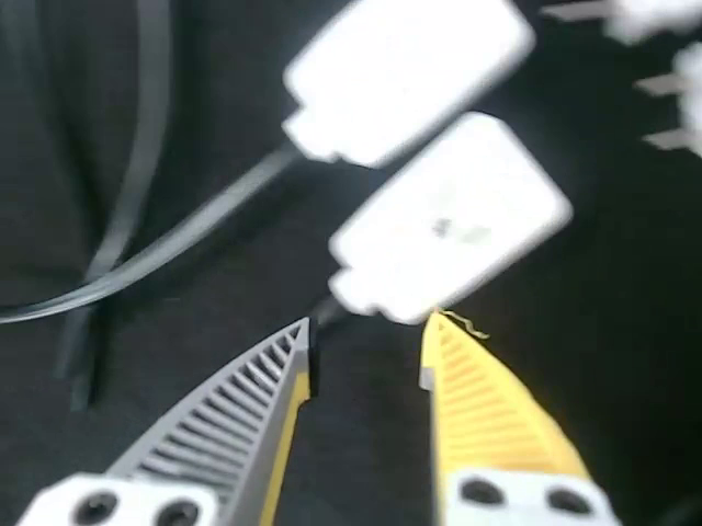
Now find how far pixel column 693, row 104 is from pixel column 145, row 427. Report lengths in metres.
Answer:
0.180 m
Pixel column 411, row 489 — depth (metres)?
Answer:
0.150 m
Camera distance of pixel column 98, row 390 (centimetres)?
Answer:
16.0 cm
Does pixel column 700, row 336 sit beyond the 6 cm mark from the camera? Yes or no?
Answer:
yes
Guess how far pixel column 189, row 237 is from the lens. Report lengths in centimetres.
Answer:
14.8 cm
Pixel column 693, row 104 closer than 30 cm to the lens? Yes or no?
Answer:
yes
